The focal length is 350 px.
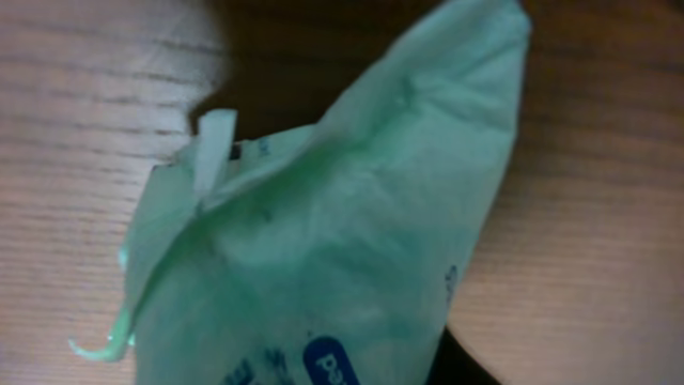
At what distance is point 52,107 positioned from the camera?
8.2 cm

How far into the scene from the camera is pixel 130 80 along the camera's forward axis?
80 mm

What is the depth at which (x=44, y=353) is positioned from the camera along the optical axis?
0.429ft

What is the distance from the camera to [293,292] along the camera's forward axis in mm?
75

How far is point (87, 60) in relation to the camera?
77mm
